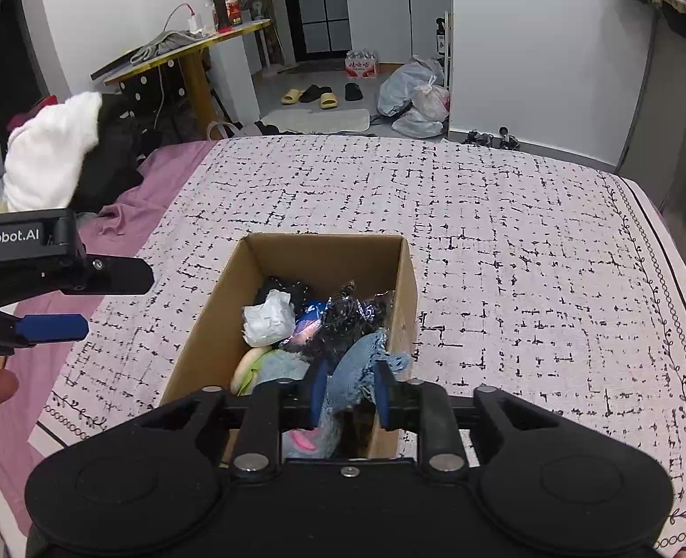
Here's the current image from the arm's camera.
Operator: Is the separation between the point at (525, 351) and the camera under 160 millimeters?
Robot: No.
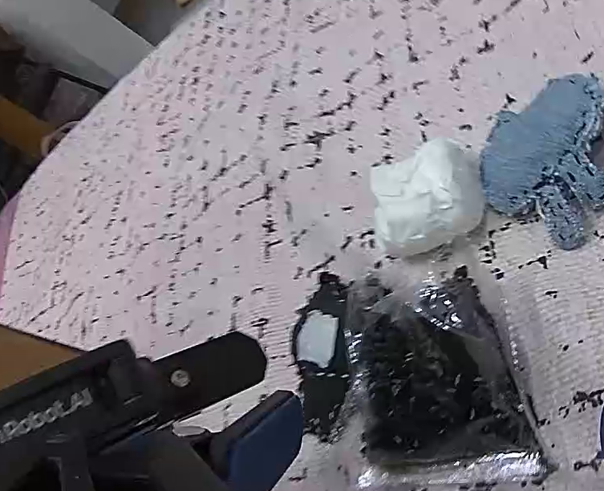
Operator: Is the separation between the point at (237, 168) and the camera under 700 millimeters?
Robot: Yes.
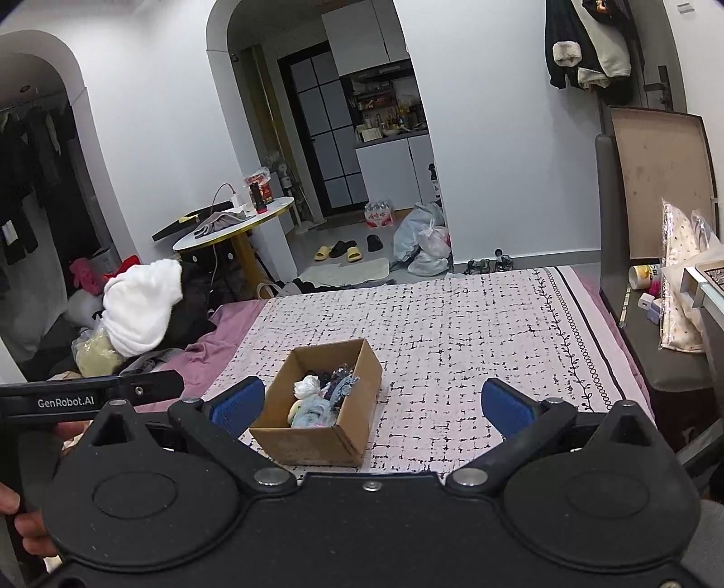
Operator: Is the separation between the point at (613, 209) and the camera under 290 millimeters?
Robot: No.
